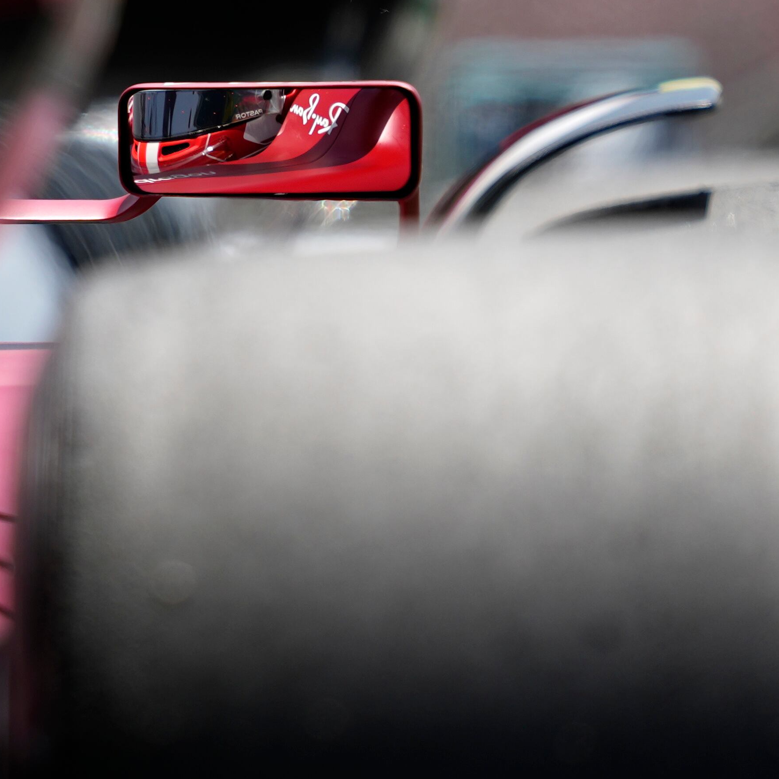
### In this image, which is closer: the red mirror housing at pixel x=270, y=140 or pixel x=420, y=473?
pixel x=420, y=473

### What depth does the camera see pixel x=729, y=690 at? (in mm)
900

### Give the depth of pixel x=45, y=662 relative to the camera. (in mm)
920

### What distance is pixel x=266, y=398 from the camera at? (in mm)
920

